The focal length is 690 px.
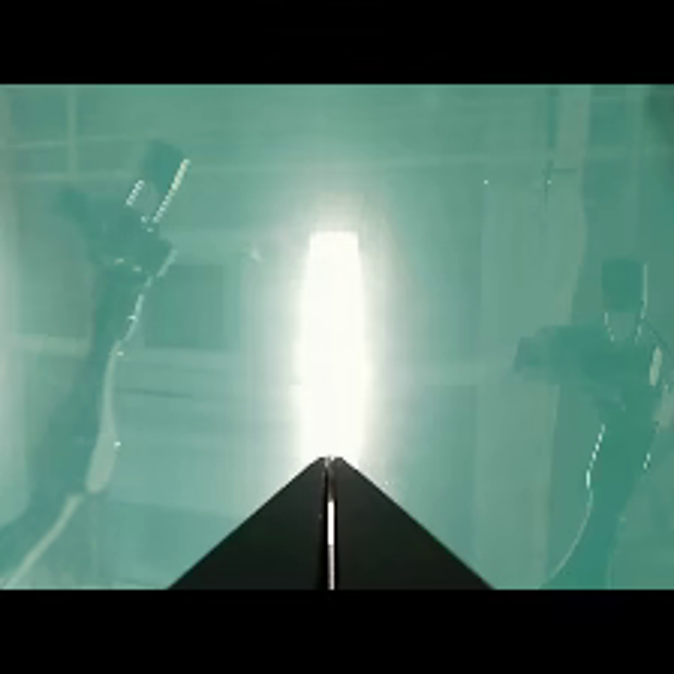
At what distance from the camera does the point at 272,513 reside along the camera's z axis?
13.4 centimetres

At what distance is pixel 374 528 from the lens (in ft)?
0.416

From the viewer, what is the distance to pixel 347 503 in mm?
143

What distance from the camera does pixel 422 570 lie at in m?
0.110

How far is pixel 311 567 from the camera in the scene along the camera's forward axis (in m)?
0.115

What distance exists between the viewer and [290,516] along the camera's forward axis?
0.431 feet

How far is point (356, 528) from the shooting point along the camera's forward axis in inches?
5.22

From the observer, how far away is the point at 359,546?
0.128 metres
